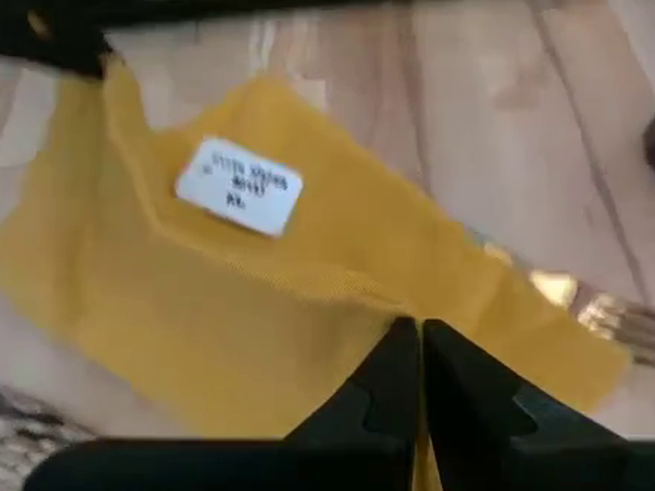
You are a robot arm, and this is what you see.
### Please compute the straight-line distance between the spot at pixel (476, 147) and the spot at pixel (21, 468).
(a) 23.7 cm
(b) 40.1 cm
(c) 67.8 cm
a

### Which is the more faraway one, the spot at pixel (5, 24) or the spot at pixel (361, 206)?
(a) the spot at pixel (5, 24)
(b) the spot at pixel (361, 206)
b

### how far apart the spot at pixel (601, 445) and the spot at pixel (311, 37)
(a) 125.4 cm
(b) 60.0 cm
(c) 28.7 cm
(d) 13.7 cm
c

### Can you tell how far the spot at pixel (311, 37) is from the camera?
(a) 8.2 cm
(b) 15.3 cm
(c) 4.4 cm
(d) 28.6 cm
d

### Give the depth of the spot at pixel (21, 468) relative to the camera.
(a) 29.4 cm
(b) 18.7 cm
b

